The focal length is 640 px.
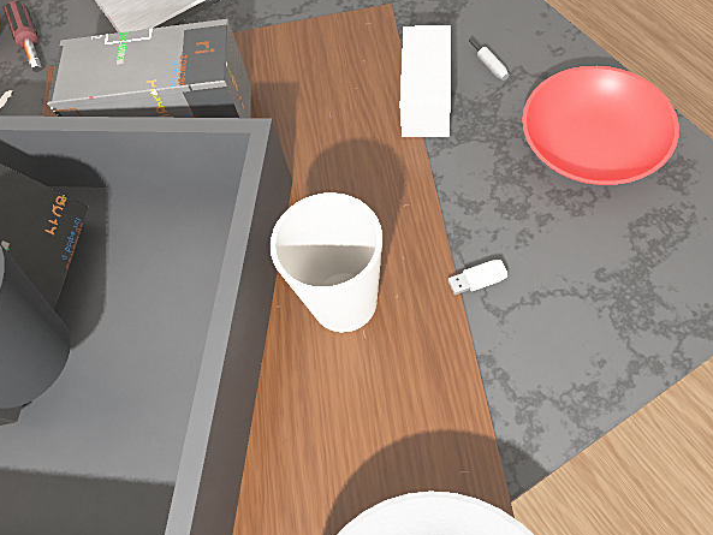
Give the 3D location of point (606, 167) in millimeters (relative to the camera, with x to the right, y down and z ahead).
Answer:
(187, -75, 480)

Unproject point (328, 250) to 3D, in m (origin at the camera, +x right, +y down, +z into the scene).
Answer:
(-0.019, -0.011, 0.435)

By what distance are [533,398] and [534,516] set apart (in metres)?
0.755

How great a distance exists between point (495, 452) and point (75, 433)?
27.5 centimetres

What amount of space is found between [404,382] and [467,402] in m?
0.042

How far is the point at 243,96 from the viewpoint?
52.0 cm

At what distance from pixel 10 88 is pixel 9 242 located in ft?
0.751

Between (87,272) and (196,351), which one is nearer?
(196,351)

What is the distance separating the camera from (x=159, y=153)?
46.8cm

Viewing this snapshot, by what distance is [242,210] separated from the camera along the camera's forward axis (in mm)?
408

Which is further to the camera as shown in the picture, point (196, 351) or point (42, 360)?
point (196, 351)

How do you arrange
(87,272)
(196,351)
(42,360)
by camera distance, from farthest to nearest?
1. (87,272)
2. (196,351)
3. (42,360)

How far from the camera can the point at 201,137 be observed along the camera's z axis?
17.56 inches

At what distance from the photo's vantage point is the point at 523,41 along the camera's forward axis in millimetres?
551

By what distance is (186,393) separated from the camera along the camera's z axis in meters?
0.433

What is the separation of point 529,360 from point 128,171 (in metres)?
0.328

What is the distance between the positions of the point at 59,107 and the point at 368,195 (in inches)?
9.39

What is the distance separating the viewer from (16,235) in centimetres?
44.0

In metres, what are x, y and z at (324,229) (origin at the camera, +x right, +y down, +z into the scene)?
(-0.021, -0.025, 0.415)

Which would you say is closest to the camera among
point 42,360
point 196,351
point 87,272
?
point 42,360

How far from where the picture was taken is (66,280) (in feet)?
1.584

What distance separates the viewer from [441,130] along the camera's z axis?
503 mm
